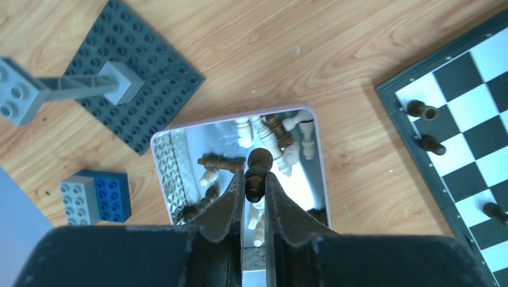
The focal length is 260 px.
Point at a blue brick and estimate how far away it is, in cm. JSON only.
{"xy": [111, 182], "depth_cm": 32.3}
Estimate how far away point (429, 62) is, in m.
0.243
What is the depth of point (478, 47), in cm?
23.6
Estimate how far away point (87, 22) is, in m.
0.287
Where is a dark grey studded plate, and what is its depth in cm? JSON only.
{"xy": [122, 40], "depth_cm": 28.0}
